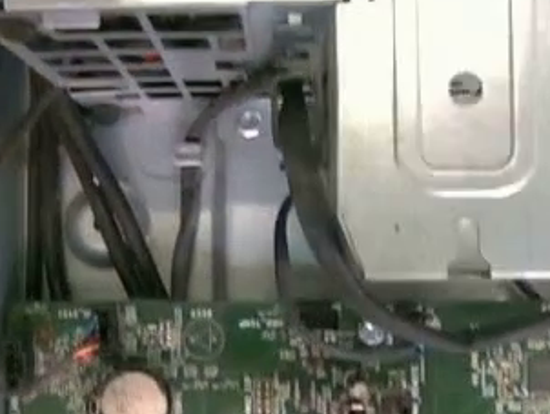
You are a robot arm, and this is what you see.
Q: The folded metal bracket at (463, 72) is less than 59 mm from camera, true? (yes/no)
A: no
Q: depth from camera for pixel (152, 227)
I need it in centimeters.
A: 23.5
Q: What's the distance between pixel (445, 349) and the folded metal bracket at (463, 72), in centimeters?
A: 8.4
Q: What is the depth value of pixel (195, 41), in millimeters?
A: 166
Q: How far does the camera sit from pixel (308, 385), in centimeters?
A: 21.5
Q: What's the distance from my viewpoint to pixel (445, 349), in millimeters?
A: 193
